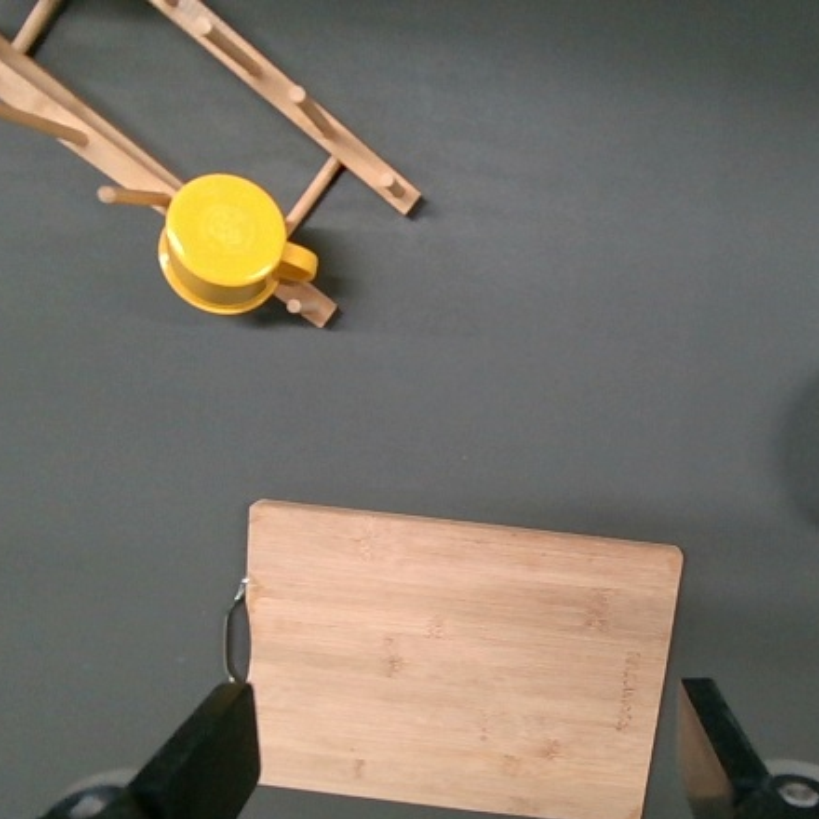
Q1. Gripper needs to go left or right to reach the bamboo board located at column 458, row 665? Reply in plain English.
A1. The side of the gripper that the bamboo board located at column 458, row 665 is on is the left.

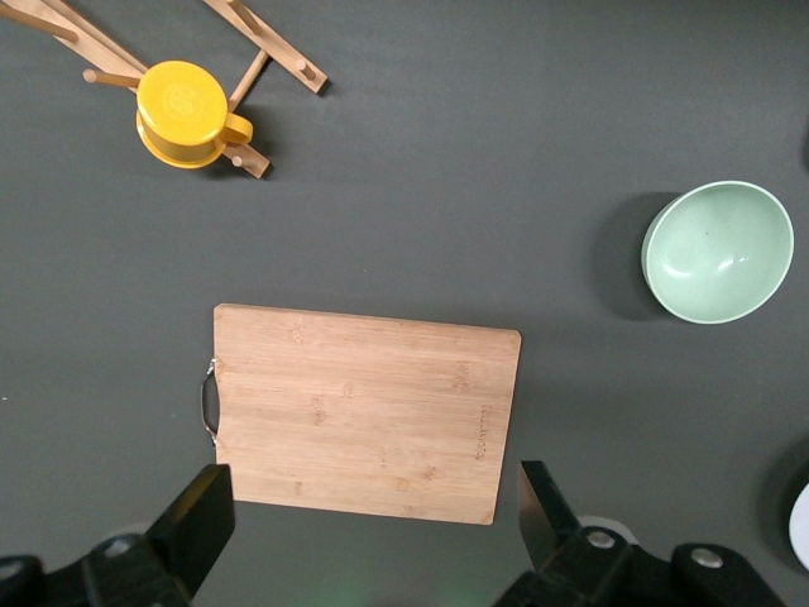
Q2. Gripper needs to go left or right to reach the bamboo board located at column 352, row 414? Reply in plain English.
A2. The side of the gripper that the bamboo board located at column 352, row 414 is on is the left.

